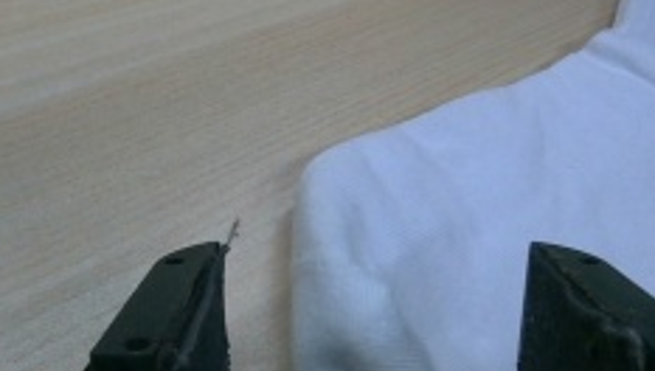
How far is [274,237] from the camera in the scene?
0.443 ft

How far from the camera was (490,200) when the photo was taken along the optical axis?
156 millimetres

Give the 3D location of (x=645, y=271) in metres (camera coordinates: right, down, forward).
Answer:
(0.085, 0.023, 0.161)

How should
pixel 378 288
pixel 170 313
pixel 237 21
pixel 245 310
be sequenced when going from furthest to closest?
pixel 237 21
pixel 245 310
pixel 378 288
pixel 170 313

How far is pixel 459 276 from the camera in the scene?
141 mm

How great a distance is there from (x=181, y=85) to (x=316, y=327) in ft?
0.231

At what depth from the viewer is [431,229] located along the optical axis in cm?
14.4

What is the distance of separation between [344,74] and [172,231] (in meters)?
0.067

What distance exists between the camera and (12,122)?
13.2cm

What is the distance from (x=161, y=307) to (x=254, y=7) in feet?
0.381

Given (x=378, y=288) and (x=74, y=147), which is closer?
(x=378, y=288)

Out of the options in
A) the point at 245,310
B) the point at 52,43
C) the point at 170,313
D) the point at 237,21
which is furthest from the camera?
the point at 237,21

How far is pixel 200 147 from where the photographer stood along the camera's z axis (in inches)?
5.60

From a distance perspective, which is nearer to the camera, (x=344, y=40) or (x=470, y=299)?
(x=470, y=299)

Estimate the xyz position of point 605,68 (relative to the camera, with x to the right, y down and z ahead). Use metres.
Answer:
(0.091, -0.038, 0.204)

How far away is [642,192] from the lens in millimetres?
177

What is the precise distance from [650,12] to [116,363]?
0.751 feet

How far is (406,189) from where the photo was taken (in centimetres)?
14.8

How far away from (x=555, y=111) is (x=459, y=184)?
0.050 meters

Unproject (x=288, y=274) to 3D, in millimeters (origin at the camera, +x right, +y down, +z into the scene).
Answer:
(-9, 19, 131)

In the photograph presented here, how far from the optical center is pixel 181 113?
146 mm

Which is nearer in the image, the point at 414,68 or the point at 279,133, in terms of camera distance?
the point at 279,133

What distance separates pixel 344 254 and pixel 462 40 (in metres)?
0.107
